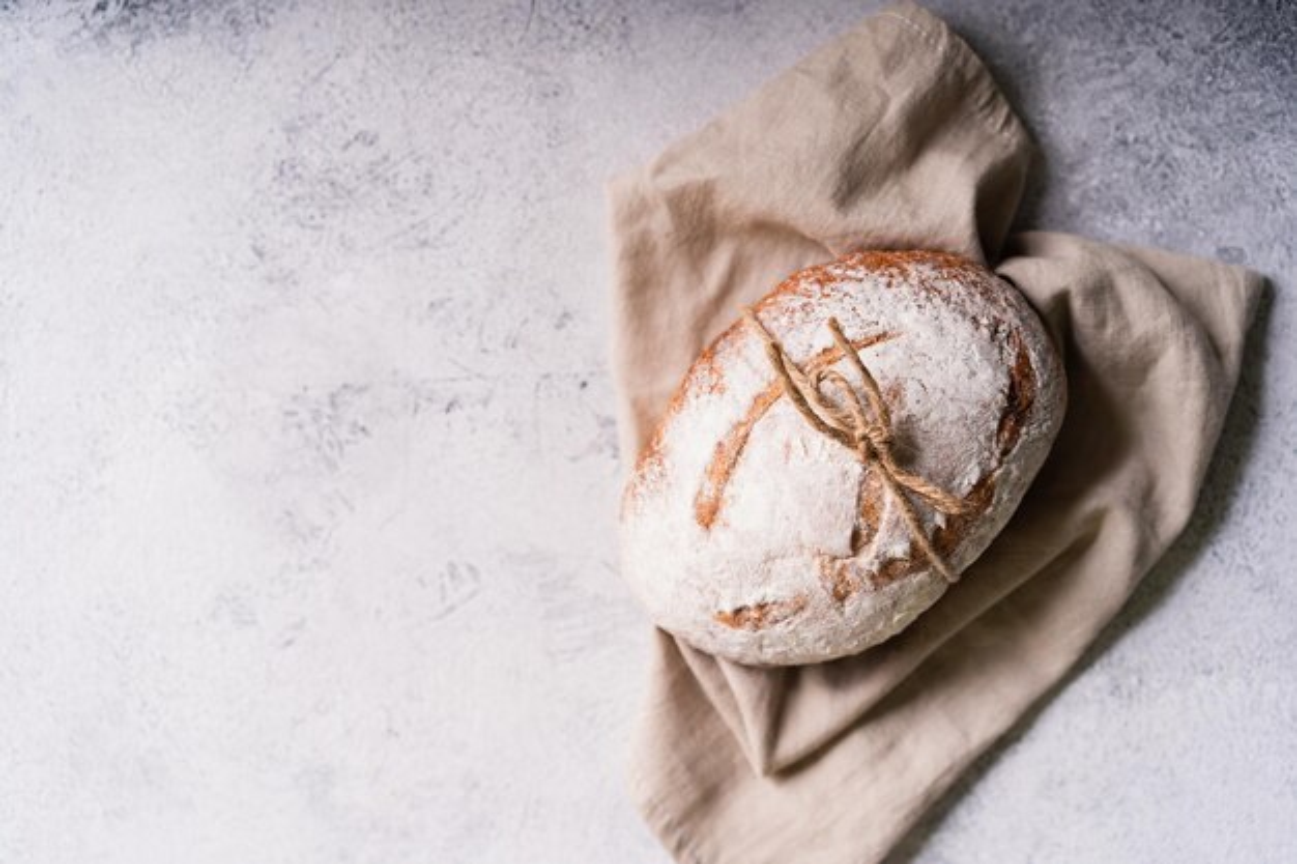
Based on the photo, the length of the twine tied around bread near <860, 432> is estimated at 15.2 cm.
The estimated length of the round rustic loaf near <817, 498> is 22.7 cm.
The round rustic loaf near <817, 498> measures 15.5 cm across.
